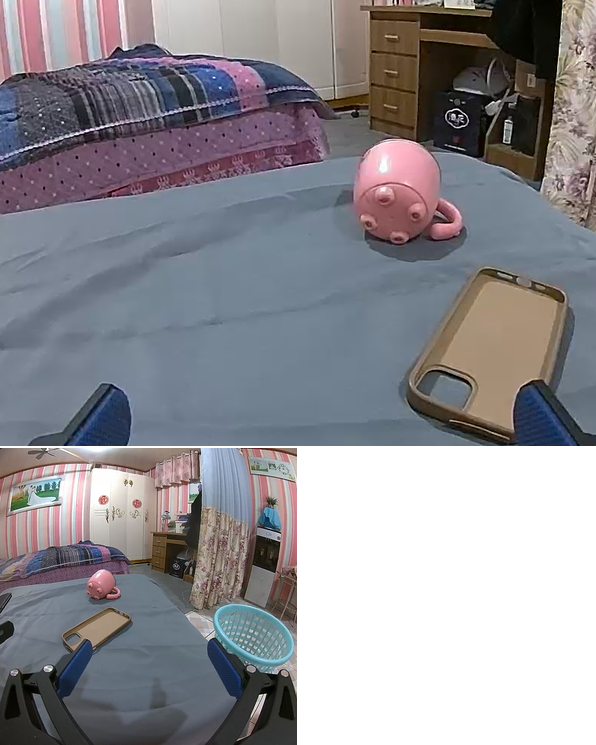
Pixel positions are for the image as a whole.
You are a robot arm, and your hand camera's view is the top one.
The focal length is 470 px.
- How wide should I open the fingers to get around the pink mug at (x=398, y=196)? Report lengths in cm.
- Approx. 8.3 cm.
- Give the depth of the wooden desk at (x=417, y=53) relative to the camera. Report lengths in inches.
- Approx. 88.3 in.
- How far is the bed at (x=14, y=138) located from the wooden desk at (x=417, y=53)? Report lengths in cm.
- Approx. 195.6 cm.
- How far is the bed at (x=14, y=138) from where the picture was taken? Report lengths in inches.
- Approx. 37.7 in.
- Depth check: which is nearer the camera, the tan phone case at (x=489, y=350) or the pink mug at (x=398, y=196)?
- The tan phone case.
